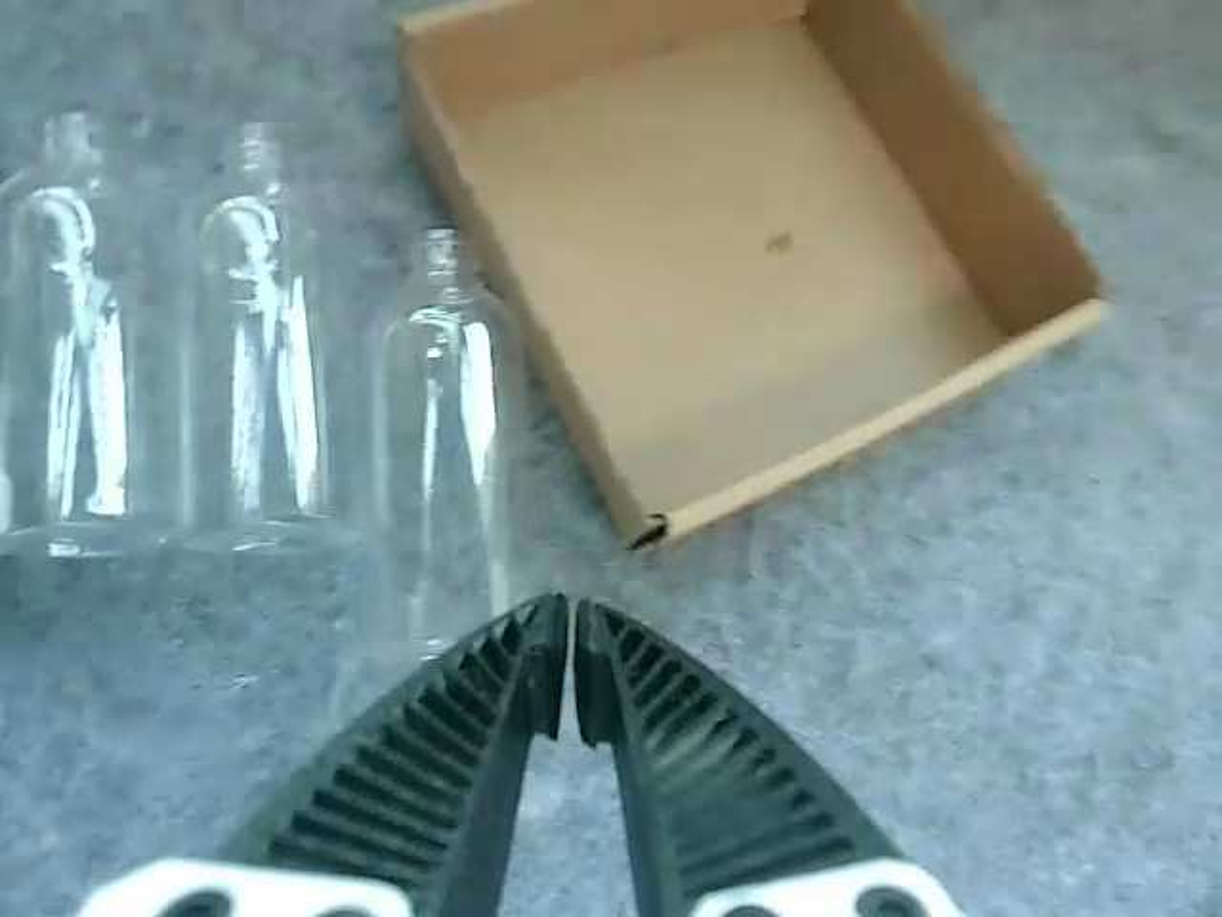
estimated width of the bottle seen at (442,440): 4.2 centimetres.
physical length of the bottle seen at (442,440): 11.8 centimetres.
the box seen at (726,251) range from camera: 27.2 centimetres.
